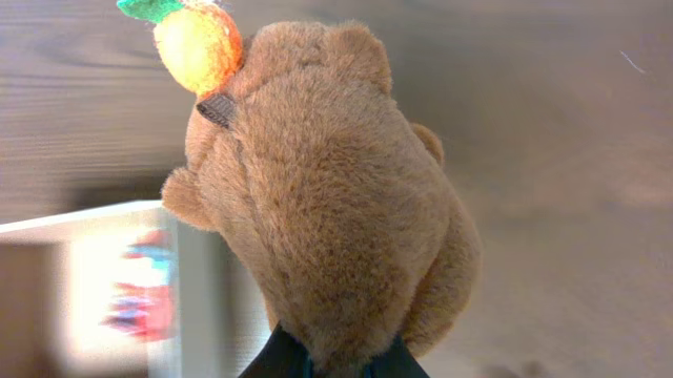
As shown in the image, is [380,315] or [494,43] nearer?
[380,315]

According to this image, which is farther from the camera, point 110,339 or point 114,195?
point 114,195

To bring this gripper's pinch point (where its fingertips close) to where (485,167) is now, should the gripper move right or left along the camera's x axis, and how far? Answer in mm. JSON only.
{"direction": "right", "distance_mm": 155}

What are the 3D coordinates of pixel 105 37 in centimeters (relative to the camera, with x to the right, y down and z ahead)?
(-27.7, -18.3, 41.0)

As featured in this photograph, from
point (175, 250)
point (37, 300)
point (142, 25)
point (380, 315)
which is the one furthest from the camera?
point (142, 25)

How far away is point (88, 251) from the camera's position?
0.36m

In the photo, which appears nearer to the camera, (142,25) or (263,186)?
(263,186)

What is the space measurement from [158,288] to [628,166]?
451mm

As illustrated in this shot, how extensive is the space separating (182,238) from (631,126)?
450 millimetres

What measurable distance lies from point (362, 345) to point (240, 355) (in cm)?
30.9

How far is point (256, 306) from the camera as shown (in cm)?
33.6

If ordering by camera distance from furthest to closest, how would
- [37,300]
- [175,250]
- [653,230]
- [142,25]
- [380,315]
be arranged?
[142,25], [37,300], [653,230], [175,250], [380,315]

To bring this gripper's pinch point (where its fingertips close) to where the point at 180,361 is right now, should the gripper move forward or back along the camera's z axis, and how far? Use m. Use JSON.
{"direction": "forward", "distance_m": 0.167}

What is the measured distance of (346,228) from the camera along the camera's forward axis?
0.07 m

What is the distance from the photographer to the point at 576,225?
0.33 m

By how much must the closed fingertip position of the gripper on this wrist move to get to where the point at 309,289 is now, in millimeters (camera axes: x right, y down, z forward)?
(-5, -14, -25)

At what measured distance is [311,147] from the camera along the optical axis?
0.08 metres

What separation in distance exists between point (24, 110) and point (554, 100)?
59.8 centimetres

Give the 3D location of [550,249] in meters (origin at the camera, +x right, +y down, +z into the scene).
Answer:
(0.208, 0.059, 0.325)

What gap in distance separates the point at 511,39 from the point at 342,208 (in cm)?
39.3

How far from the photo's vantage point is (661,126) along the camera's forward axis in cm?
34.1

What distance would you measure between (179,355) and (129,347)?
116mm

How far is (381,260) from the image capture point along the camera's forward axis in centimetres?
7.3

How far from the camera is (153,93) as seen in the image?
1.282ft

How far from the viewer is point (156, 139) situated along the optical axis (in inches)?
14.94

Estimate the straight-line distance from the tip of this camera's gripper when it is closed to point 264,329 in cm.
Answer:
26.7

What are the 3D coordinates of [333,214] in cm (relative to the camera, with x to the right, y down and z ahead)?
(0.0, 0.6, 7.3)
